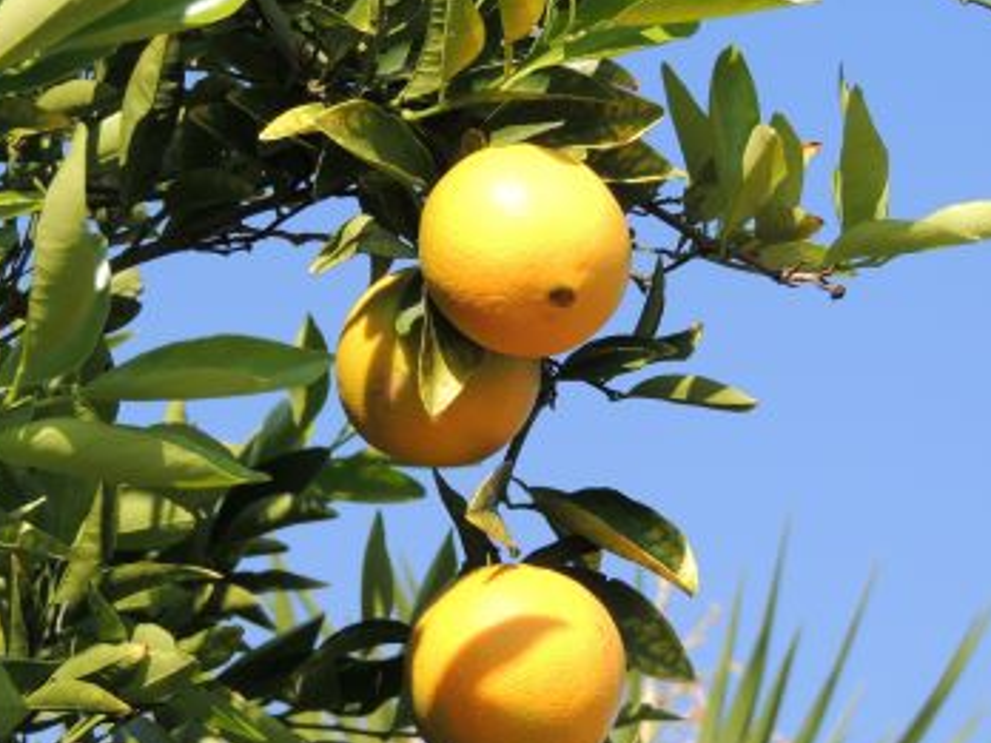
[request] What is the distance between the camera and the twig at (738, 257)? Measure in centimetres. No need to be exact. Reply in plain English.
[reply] Relative to the camera, the twig at (738, 257) sits at a depth of 125cm.
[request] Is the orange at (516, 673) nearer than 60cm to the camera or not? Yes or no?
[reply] no
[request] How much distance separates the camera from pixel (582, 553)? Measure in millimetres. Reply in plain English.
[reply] Along the camera's viewing axis, pixel (582, 553) is 1248mm out.
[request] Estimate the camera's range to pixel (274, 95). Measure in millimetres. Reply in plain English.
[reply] Pixel (274, 95) sits 1228mm from the camera.
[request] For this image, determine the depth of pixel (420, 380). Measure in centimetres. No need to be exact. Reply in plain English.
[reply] Looking through the camera, pixel (420, 380) is about 118cm away.
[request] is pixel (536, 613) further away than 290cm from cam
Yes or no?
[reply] no
